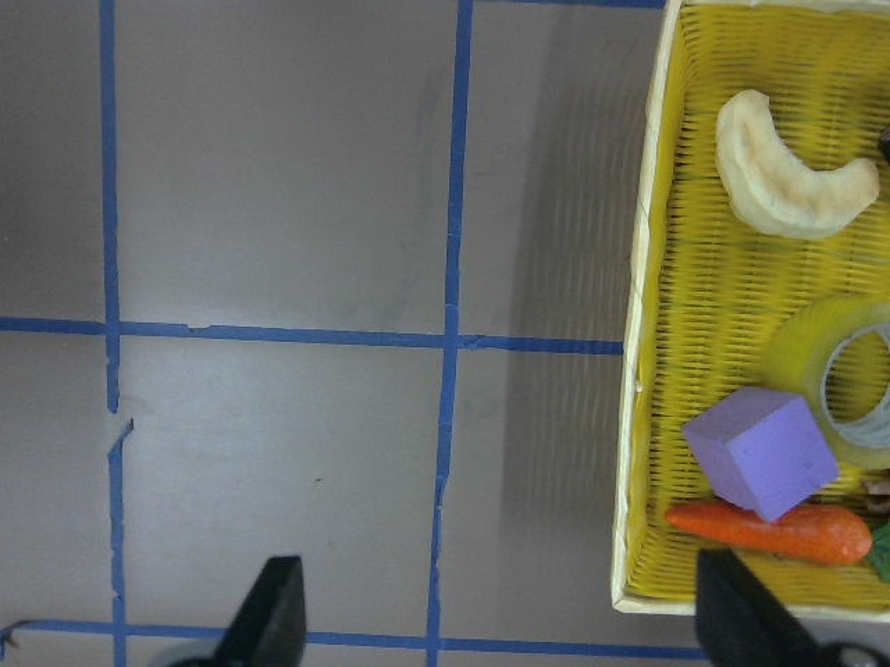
Input: The yellow tray at (715, 285) sideways from the fingers: how far?
Options: 17.3 centimetres to the left | 17.3 centimetres to the right
Output: 17.3 centimetres to the right
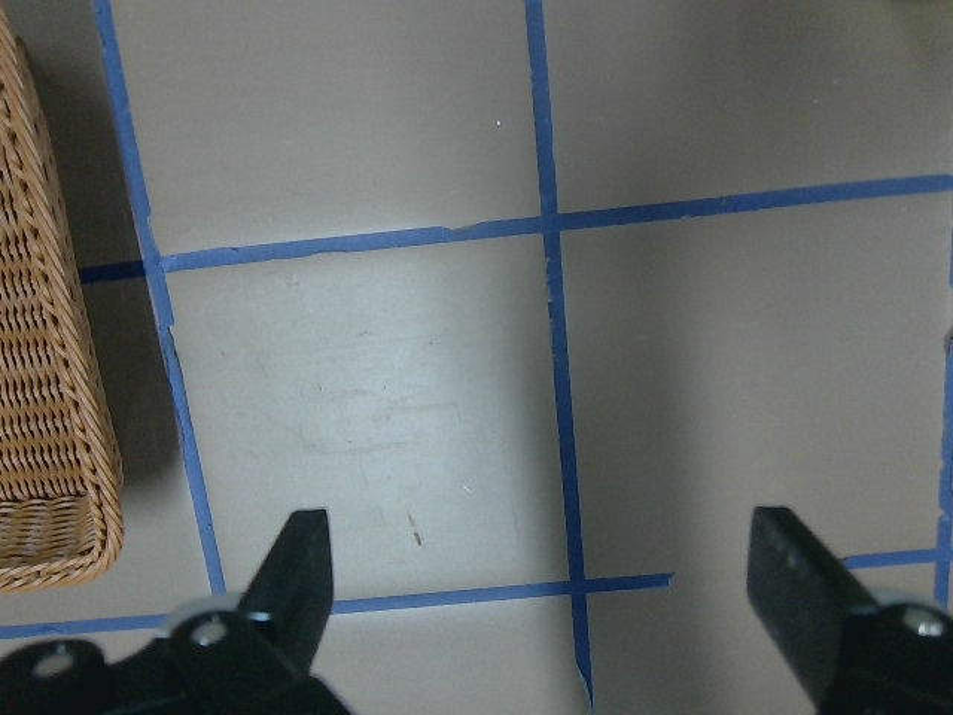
Input: The basket at (61, 472) sideways from the fingers: how far?
Options: 28.1 centimetres to the left | 28.1 centimetres to the right
Output: 28.1 centimetres to the left
